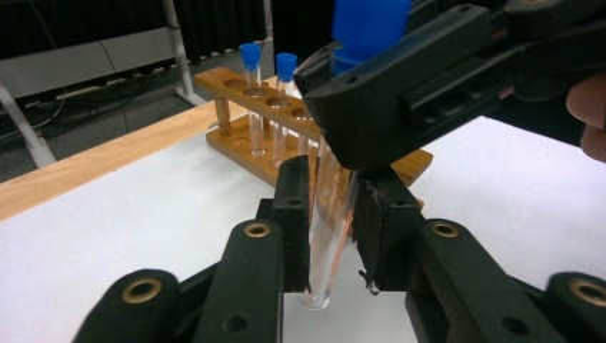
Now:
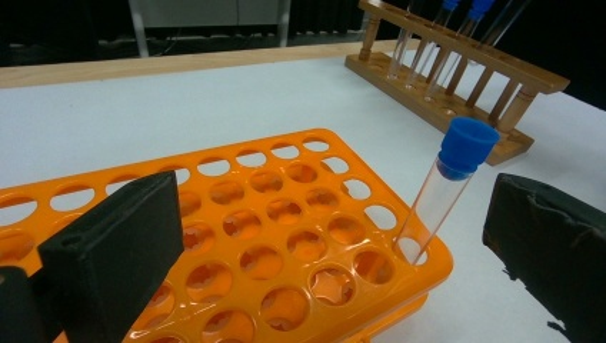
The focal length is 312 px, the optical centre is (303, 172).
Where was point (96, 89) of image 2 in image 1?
out of view
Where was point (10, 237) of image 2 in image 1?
out of view
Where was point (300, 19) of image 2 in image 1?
[200, 42]
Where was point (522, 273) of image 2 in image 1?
on the gripper
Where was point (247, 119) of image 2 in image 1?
[65, 295]
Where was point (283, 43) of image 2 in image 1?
[187, 77]
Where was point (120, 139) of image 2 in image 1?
out of view
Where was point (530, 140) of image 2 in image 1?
[418, 202]
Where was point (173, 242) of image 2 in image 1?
on the gripper
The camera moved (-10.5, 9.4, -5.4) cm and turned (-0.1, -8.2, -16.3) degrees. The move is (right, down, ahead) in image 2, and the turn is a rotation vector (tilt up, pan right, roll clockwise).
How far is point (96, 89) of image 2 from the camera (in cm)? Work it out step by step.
In image 1: out of view, so can't triangulate
Depth by eye ≈ 30.8 cm
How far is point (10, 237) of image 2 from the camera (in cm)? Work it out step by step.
In image 1: out of view, so can't triangulate
Depth by eye ≈ 12.7 cm
